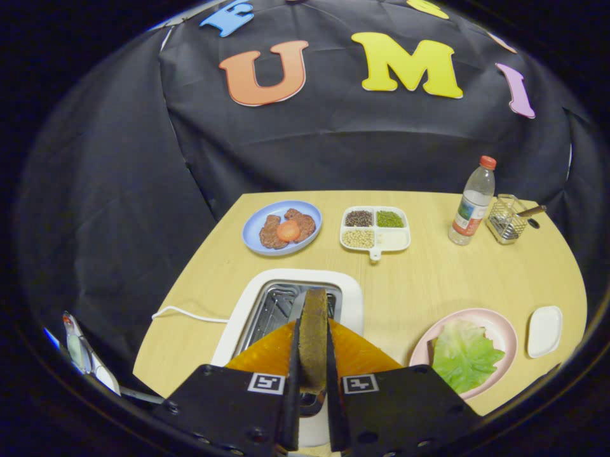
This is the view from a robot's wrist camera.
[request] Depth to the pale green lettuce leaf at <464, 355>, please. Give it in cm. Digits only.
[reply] 17
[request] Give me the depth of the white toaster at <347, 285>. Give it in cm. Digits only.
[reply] 18
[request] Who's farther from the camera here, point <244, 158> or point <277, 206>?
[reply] point <244, 158>
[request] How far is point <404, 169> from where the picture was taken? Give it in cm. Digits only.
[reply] 65
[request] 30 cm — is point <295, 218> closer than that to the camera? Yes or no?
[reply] no
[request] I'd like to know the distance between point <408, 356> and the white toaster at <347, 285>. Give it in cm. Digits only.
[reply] 21
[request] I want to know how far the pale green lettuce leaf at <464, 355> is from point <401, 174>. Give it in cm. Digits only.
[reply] 68
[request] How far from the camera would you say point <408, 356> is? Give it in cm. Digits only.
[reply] 22
